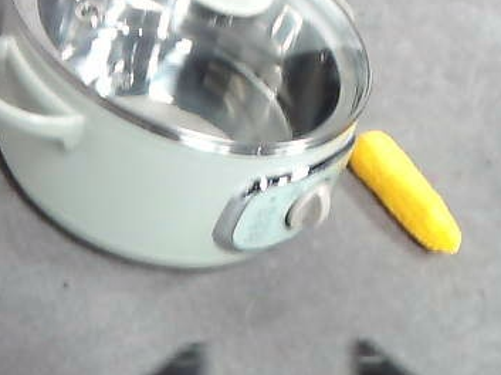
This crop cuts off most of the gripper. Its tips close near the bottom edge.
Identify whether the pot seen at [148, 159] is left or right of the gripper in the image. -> left
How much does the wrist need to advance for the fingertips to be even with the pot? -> about 236 mm
